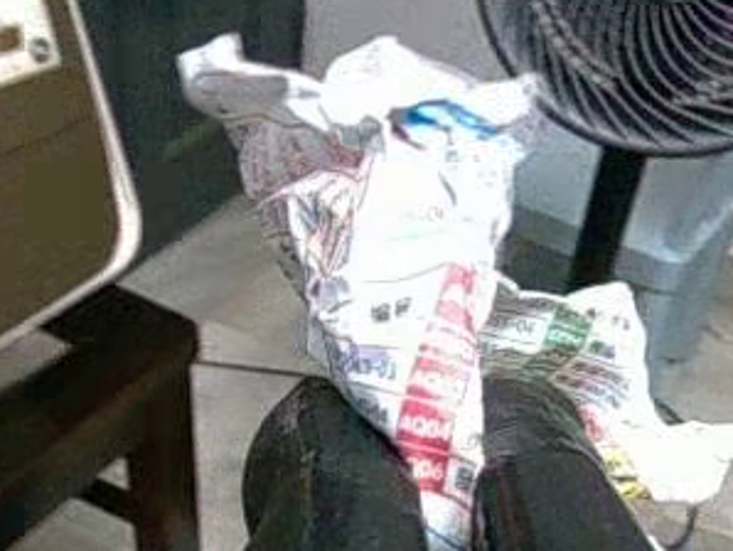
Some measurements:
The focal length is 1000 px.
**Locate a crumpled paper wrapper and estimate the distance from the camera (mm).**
(402,237), 87 millimetres

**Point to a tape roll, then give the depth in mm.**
I can't see the tape roll here.

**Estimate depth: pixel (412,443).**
75 millimetres

